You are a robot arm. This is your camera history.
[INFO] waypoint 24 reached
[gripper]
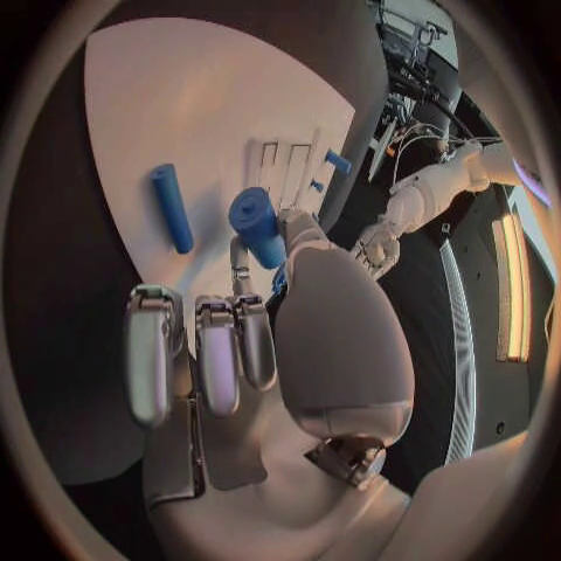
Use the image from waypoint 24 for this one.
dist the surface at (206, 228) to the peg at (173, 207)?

2.0 inches.

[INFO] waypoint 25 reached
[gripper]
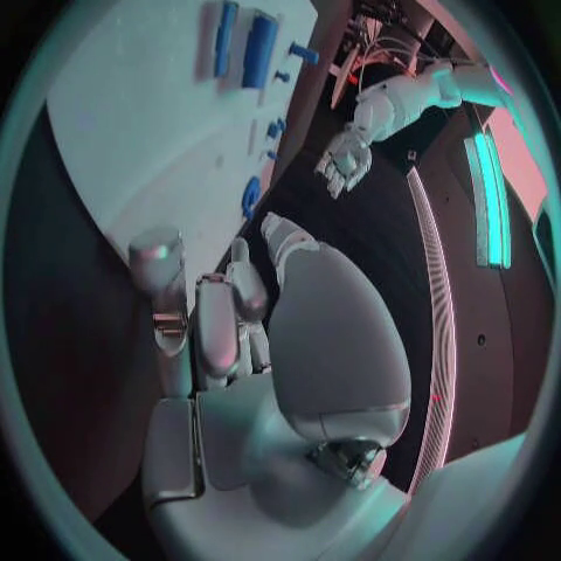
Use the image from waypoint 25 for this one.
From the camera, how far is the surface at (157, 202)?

4.3 inches.

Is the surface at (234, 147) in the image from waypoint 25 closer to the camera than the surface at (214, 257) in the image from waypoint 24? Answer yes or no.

No.

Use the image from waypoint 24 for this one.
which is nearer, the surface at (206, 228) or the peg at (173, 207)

The peg at (173, 207).

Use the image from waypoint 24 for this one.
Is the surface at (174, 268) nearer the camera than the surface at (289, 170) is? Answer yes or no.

Yes.

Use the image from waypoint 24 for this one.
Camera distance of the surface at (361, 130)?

12.9 inches.

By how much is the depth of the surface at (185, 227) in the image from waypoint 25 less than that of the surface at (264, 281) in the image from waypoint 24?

6.0 inches.

